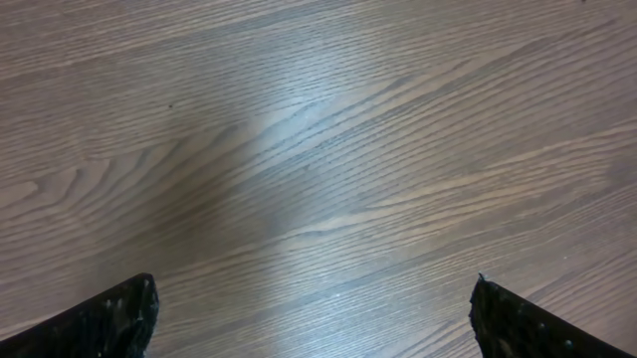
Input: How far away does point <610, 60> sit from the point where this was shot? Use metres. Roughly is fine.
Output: Point <610, 60> sits about 0.38 m away.
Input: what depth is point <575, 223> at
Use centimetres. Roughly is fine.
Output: It's about 39 cm away.
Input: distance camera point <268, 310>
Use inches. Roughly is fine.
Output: About 13 in from the camera.
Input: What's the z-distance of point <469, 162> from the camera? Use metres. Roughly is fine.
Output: Estimated at 0.36 m.
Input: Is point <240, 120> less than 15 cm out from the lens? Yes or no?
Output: No.
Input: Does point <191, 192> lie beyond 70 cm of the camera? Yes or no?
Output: No.
